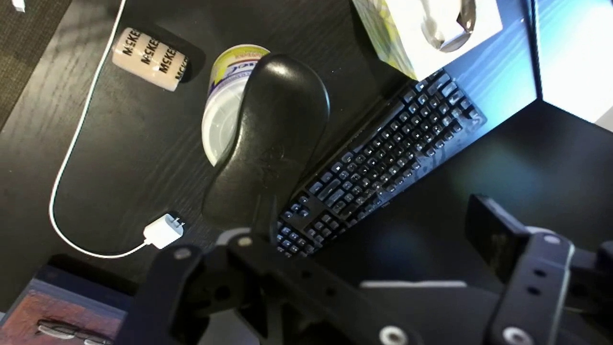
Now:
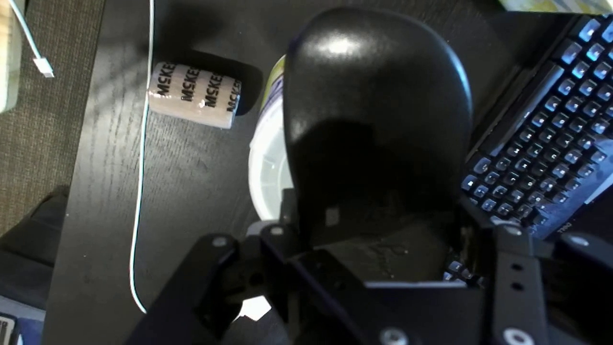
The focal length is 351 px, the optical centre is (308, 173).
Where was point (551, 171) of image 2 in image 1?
[388, 169]
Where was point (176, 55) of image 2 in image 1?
[140, 25]
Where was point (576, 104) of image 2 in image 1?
[408, 129]
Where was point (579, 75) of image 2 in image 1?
[412, 111]
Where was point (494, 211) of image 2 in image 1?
[350, 190]
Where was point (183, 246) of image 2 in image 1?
[108, 177]
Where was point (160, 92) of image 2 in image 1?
[125, 51]
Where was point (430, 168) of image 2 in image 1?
[293, 136]
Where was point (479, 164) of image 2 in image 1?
[345, 156]
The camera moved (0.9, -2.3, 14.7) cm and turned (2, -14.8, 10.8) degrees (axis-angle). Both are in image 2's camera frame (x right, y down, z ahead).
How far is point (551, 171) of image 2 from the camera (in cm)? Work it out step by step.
Match in image 1: (388, 169)
Lens distortion: small
Corrected for the turn = (388, 169) rotated by (-2, 14.8, -10.8) degrees = (490, 156)
Shift in x = 490 - 551 = -61 px
Pixels from centre = 490 - 308 = 182 px
Depth = (focal length * move right - pixels from centre * move ahead) / shift = (351 * 0.9 - 182 * 14.7) / (-61) = (315.9 - 2675.4) / (-61) = -2359.5 / (-61) = 38.7 cm
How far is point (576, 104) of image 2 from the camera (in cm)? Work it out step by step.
Match in image 1: (408, 129)
Lens distortion: small
Corrected for the turn = (408, 129) rotated by (-2, 14.8, -10.8) degrees = (504, 108)
Shift in x = 504 - 576 = -72 px
Pixels from centre = 504 - 308 = 196 px
Depth = (focal length * move right - pixels from centre * move ahead) / shift = (351 * 0.9 - 196 * 14.7) / (-72) = (315.9 - 2881.2) / (-72) = -2565.3 / (-72) = 35.6 cm
